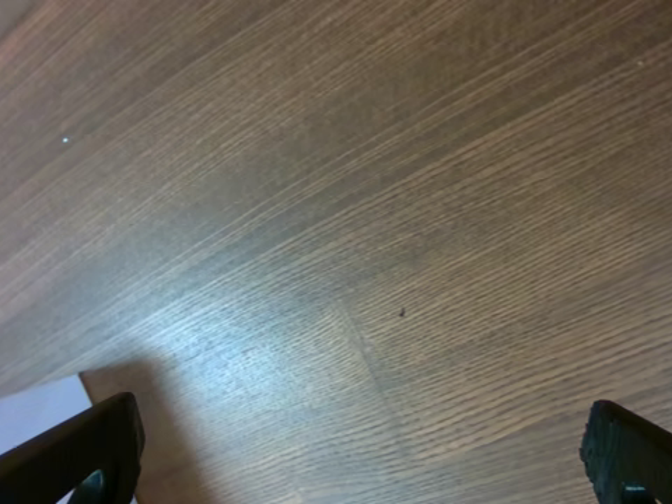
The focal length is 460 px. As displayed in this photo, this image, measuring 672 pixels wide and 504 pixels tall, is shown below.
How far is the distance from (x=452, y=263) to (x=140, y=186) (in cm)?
20.5

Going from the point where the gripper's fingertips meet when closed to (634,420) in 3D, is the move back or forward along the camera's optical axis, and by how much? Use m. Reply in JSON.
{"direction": "back", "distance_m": 0.017}

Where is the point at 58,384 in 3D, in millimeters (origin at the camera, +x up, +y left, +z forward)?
(-88, 185, 317)

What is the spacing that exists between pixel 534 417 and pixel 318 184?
0.166m

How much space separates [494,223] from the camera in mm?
221

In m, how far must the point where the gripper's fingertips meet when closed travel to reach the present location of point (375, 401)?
0.162

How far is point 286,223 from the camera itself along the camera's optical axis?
0.264 meters

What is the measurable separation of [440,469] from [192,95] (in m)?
0.259

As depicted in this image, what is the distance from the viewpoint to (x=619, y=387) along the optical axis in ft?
0.667

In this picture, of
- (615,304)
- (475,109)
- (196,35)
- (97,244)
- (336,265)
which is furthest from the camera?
(97,244)

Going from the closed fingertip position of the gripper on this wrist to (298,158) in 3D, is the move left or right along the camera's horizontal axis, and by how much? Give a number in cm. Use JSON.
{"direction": "left", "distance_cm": 2.8}

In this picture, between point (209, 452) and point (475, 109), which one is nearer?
point (475, 109)

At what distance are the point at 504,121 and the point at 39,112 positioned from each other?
31.3 cm

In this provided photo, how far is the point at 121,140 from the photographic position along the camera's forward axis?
306 mm

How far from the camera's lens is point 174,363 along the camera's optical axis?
29.8 cm

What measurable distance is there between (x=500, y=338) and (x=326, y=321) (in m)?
0.094

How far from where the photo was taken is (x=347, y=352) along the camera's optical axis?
254 millimetres

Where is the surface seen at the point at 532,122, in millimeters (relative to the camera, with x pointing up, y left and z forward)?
(63, -96, 213)

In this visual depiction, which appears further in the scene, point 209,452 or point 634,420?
point 209,452

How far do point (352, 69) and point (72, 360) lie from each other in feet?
0.901

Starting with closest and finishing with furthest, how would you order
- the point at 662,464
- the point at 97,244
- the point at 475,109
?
the point at 662,464 < the point at 475,109 < the point at 97,244

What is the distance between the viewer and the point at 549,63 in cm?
20.9

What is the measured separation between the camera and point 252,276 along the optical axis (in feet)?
0.899

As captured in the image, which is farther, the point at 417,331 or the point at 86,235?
the point at 86,235

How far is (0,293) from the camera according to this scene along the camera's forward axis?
1.166 ft

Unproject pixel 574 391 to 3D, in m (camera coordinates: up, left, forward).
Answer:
(-0.067, -0.116, 0.211)

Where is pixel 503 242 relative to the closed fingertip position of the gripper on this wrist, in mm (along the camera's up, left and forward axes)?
(39, -76, 125)
